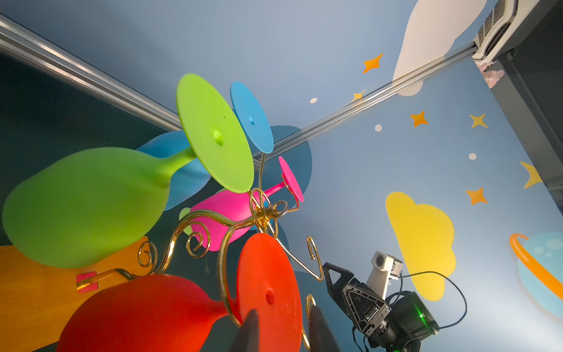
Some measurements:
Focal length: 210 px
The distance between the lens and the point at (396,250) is 726 mm.
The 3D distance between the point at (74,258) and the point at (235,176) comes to 139 mm.
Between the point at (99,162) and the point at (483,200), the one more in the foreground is the point at (99,162).
